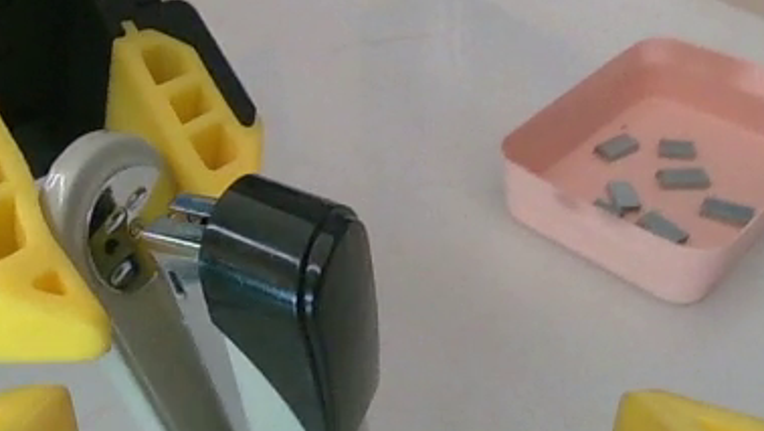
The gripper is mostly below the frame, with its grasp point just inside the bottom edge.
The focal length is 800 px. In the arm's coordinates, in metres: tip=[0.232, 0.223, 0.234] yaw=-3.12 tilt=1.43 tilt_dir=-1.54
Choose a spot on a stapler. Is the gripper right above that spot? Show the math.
Stapler: at (277, 345)
Where the gripper would land: below the picture
Offset right in the picture: about -0.014 m
Offset up in the picture: about 0.043 m
Picture right, in the arm's axes = (cos(yaw), sin(yaw)) = (cos(-3.12), sin(-3.12)) = (-1.000, -0.022)
Picture up, in the arm's axes = (-sin(yaw), cos(yaw)) = (0.022, -1.000)
Move = offset right * picture right + offset up * picture up = -0.014 * (-1.000, -0.022) + 0.043 * (0.022, -1.000) = (0.015, -0.043) m
Target = tip + move = (0.232, 0.223) + (0.015, -0.043) = (0.247, 0.180) m
Length of the move = sqrt(0.015^2 + (-0.043)^2) = 0.046 m
Lined up (within 0.02 m)? 0.046 >= 0.02, so no
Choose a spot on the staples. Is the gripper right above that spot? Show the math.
Staples: at (686, 179)
Where the gripper would land: below the picture
Offset right in the picture: about 0.188 m
Offset up in the picture: about 0.311 m
Picture right, in the arm's axes = (cos(yaw), sin(yaw)) = (cos(-3.12), sin(-3.12)) = (-1.000, -0.022)
Picture up, in the arm's axes = (-sin(yaw), cos(yaw)) = (0.022, -1.000)
Move = offset right * picture right + offset up * picture up = 0.188 * (-1.000, -0.022) + 0.311 * (0.022, -1.000) = (-0.181, -0.315) m
Target = tip + move = (0.232, 0.223) + (-0.181, -0.315) = (0.051, -0.092) m
Length of the move = sqrt((-0.181)^2 + (-0.315)^2) = 0.363 m
Lined up (within 0.02 m)? 0.363 >= 0.02, so no
